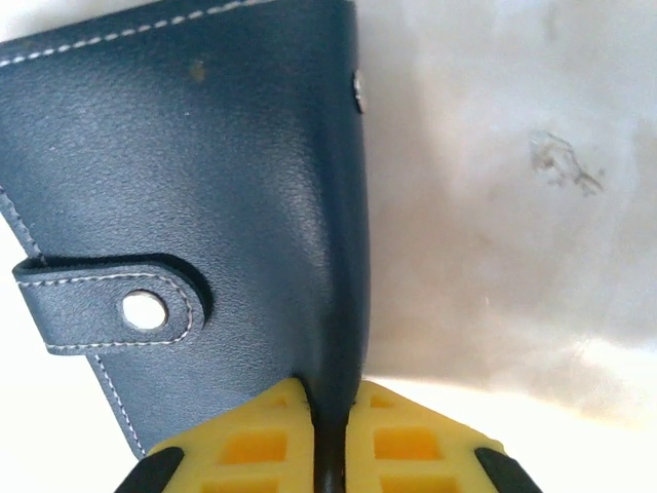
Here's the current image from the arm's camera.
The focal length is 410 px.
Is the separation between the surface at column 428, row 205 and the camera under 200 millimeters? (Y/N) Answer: Y
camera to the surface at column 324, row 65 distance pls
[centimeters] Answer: I'd estimate 5.9 centimeters.
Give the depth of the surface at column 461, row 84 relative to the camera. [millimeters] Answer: Around 72 millimeters.
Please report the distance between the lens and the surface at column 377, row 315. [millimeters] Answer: Its depth is about 95 millimeters.
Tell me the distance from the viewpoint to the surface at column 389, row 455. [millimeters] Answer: Roughly 70 millimeters.
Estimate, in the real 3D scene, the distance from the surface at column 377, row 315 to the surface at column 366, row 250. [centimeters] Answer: About 2.8 centimeters.
